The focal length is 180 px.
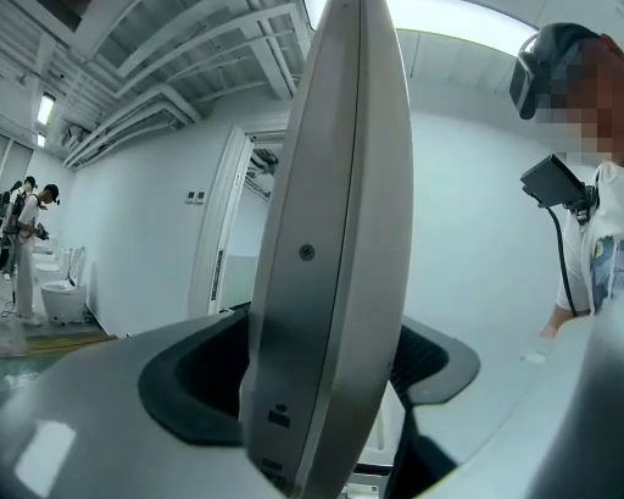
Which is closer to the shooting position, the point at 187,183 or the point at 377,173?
the point at 377,173

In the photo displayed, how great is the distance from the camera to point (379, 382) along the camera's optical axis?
7.1 centimetres

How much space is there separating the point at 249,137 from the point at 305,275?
1.611 metres

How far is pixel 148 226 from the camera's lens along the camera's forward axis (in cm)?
136.8

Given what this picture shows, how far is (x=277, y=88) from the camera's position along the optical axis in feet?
3.328

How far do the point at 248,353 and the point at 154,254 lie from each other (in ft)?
5.973

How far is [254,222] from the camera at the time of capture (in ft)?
7.486

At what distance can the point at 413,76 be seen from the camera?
86.8 centimetres

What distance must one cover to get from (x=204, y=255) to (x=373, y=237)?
141.7 cm

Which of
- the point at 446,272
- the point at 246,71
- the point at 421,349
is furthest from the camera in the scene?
the point at 246,71

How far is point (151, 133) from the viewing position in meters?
1.494

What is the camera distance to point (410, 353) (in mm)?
77

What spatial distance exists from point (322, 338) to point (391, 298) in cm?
3.6

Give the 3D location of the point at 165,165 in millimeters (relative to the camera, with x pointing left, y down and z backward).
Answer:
(1436, -772, -1387)

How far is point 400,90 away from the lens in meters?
0.077

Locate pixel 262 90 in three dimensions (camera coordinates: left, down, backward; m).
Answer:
(0.440, -1.362, -1.221)

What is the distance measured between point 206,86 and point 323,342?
6.828 feet

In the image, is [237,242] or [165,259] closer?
[165,259]

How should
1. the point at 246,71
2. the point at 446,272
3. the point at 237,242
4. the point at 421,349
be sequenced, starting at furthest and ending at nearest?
1. the point at 237,242
2. the point at 246,71
3. the point at 446,272
4. the point at 421,349

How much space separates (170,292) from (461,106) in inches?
100.36

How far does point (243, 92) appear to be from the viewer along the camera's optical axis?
126.6cm

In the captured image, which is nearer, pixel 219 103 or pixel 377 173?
pixel 377 173

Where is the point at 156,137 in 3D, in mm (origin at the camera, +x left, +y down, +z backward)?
(1770, -1200, -1465)
